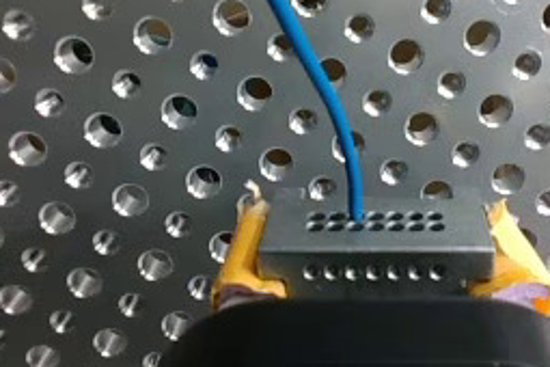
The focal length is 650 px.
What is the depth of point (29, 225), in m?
0.17
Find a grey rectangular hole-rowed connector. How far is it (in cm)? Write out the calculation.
Pixel: (410, 253)
Edge pixels: (262, 246), (492, 246)
Span in the image = 492 − 262 = 230 px
Actual span ≈ 4.0 cm
Depth = focal length × actual span / span in the image = 650 × 4.0 / 230 = 11.3 cm
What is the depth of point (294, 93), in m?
0.17
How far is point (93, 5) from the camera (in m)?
0.16
